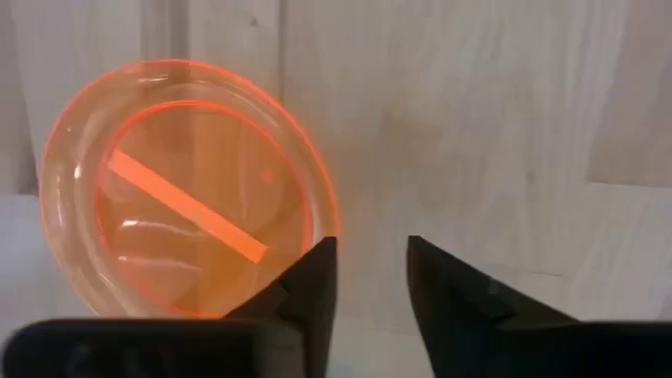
Query: Need to know how much deeper the spot at pixel (x=267, y=198) is than the spot at pixel (x=509, y=71). Report lengths in centimetres.
Result: Approx. 3.3 cm
Query: How far do you reckon the spot at pixel (x=289, y=176) is from the spot at pixel (x=37, y=45), in centimetres?
Result: Approx. 15.5 cm
Query: For the log: distance between the spot at pixel (x=509, y=71) and the spot at pixel (x=104, y=185), in centimetres?
Result: Approx. 22.0 cm
